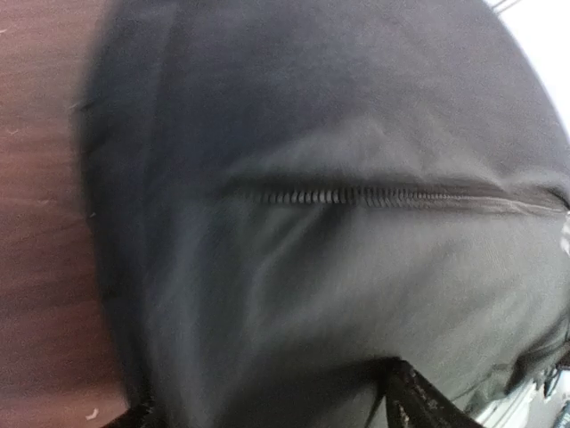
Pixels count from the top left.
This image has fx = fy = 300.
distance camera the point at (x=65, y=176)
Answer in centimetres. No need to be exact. Its depth is about 13 centimetres.
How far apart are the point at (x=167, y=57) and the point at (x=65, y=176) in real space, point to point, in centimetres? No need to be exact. Around 10 centimetres.
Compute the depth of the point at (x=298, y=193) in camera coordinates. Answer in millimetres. Roughly 163 millimetres from the viewpoint.
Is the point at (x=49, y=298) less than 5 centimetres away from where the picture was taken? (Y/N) N.
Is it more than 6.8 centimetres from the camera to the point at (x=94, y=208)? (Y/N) Y.
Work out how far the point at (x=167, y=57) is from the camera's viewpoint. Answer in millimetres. 162 millimetres.
